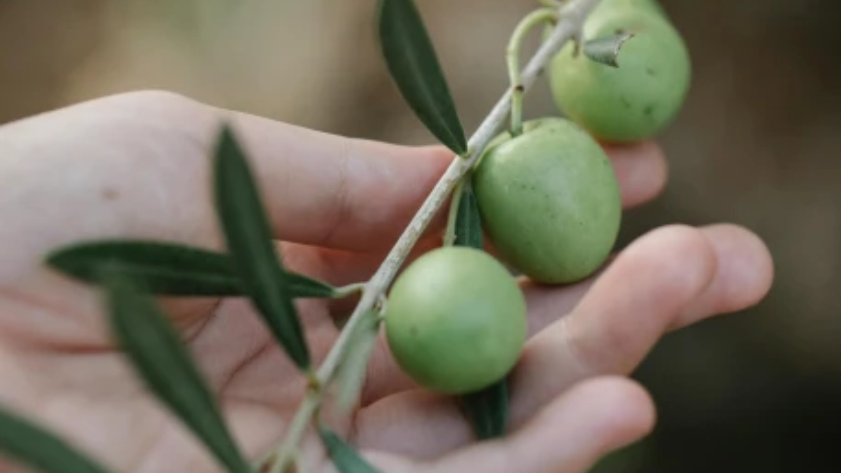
Find the distance between the unripe olive fruit at [549, 201] and the camera. In mm, please. Roughly is fine.
286 millimetres, roughly.
Taking 100 millimetres as the threshold, is the cluster of three olives at [541, 203] beyond it from the camera?
Yep.
Give me the range from the camera to the spot at [597, 256]. In mm, please. Roughly is fine.
299 millimetres from the camera.
